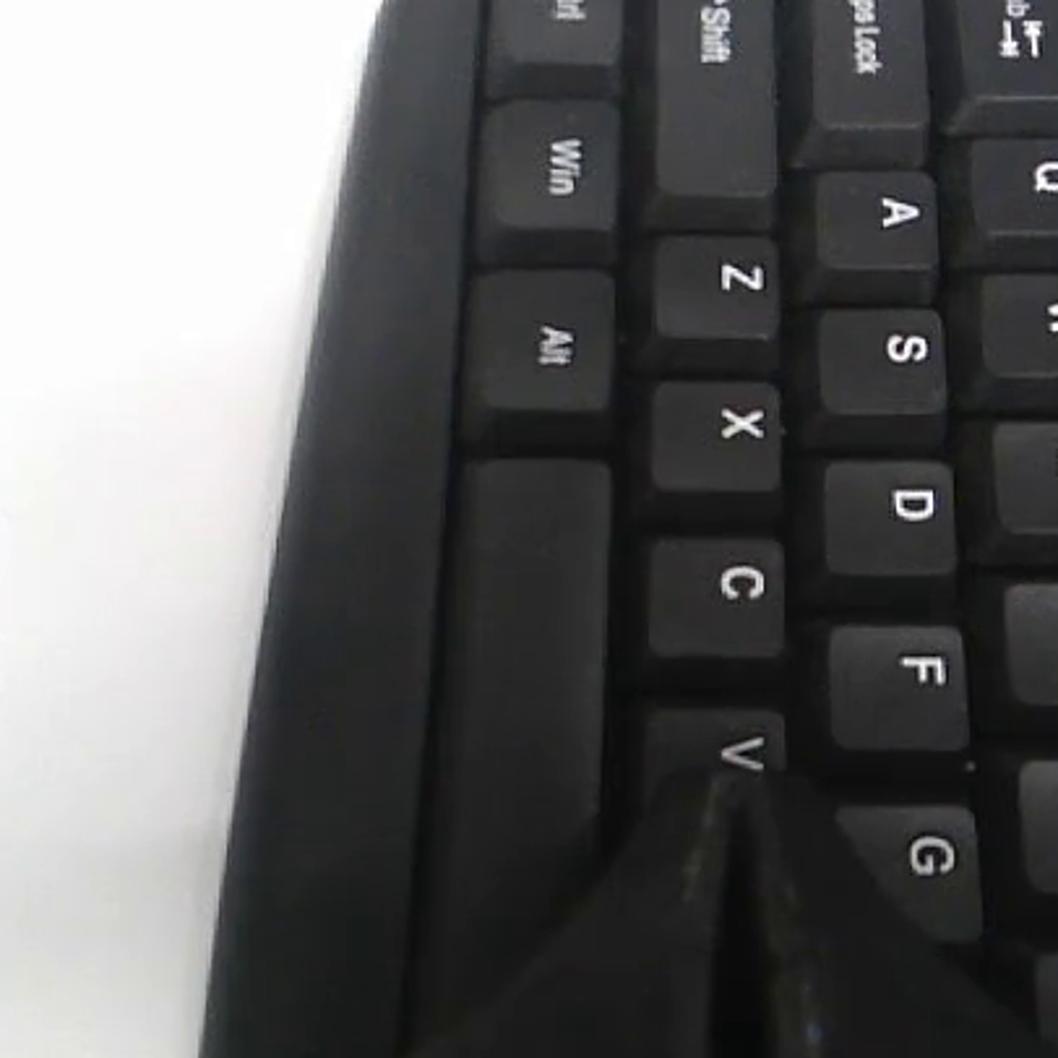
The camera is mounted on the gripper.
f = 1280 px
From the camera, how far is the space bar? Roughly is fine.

Around 131 millimeters.

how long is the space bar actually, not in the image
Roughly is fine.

Around 52 millimeters.

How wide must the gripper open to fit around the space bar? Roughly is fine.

Around 17 millimeters.

